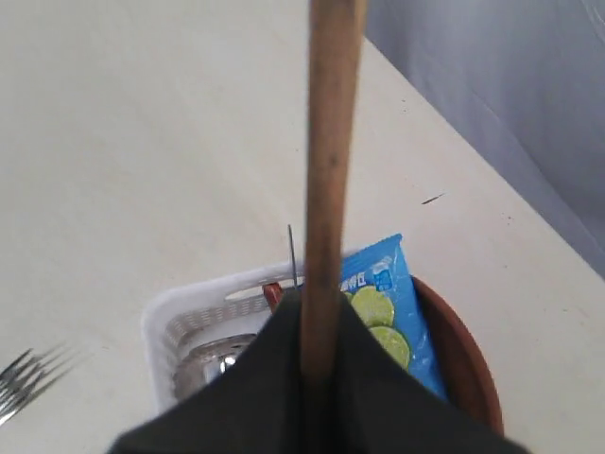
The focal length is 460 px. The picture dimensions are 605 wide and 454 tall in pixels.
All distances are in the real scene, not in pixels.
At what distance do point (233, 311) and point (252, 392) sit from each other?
27.2cm

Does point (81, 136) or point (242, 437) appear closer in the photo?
point (242, 437)

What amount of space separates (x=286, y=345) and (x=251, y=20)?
0.41 metres

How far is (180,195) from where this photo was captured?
0.36 m

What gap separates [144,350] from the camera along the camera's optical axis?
0.32m

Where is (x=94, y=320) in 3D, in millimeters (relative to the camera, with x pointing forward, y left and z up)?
(322, 142, -76)

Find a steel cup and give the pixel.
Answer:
(213, 355)

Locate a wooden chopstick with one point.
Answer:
[331, 170]

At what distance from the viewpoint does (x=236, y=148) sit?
0.39 metres

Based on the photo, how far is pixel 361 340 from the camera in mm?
90

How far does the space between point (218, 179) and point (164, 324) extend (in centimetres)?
12.0

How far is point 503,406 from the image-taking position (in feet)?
1.13

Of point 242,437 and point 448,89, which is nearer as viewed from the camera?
point 242,437

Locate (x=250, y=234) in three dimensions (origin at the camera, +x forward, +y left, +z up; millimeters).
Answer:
(362, 40, -20)

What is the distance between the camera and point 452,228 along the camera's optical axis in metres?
0.39

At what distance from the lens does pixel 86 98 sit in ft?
1.26

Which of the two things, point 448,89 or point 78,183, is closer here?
point 78,183

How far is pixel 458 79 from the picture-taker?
85.9 cm

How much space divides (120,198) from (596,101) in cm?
68.3
